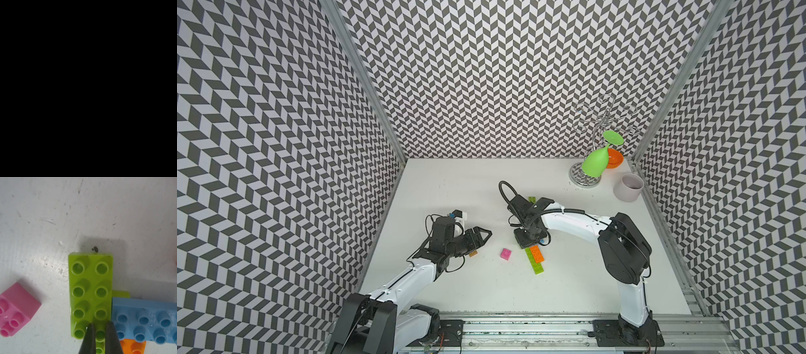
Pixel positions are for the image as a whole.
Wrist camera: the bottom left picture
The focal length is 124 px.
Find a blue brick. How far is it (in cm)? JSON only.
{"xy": [154, 320], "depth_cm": 9.3}
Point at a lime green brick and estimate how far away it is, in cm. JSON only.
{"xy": [89, 291], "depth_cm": 8.5}
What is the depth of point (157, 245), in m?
0.10
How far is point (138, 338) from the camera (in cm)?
9.5
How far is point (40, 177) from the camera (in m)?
0.09
